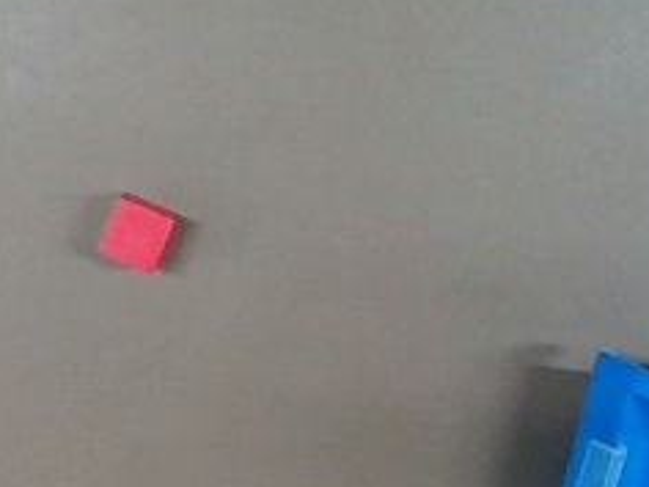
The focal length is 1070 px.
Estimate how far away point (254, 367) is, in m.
0.662
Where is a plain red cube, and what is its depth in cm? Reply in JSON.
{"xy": [138, 232], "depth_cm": 62.6}
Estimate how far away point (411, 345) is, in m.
0.655
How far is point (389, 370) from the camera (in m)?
0.658
